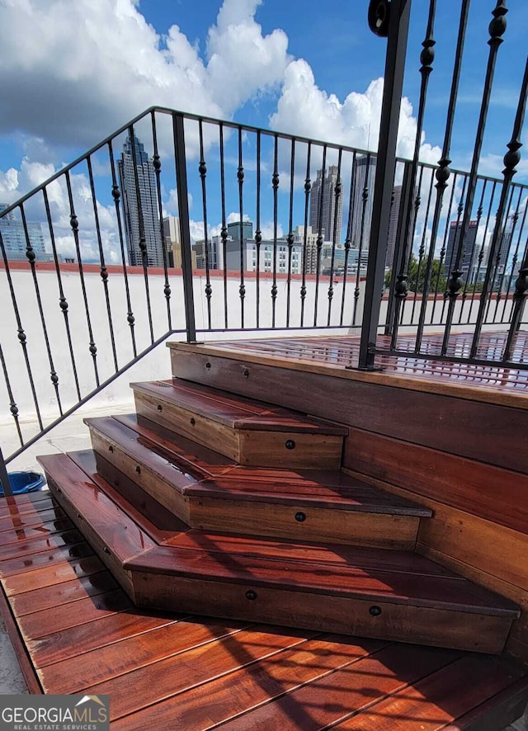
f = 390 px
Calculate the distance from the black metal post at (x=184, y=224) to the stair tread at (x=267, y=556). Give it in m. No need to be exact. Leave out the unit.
1.7
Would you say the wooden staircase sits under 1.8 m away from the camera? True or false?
true
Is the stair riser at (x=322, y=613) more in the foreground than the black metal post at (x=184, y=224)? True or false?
true
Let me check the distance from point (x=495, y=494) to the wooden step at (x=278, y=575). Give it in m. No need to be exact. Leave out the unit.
0.7
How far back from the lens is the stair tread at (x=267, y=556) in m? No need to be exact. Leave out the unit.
1.2
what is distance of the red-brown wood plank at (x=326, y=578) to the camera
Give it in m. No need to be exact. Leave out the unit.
1.1
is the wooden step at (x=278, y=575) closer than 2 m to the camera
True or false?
true
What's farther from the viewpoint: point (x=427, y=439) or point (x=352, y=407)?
point (x=352, y=407)
